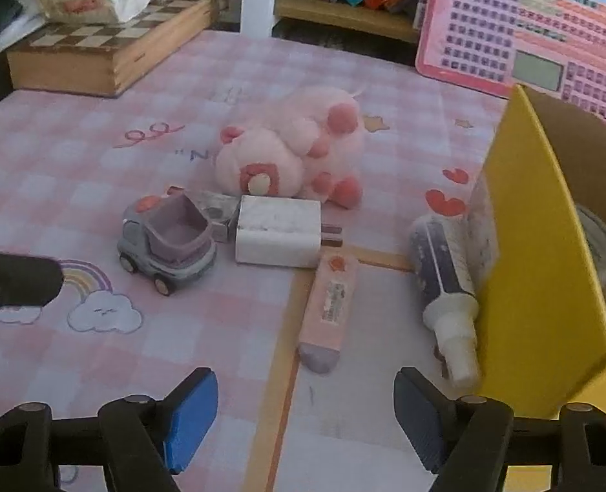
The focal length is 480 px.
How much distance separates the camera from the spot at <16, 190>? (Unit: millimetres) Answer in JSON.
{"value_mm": 328}
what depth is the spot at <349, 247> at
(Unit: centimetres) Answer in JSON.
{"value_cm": 32.2}
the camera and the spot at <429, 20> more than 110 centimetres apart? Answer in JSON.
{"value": false}
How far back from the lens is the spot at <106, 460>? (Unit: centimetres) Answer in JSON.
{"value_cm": 6.8}
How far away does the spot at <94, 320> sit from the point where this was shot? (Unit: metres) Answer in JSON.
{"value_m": 0.254}
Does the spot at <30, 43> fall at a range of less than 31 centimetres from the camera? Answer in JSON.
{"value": false}
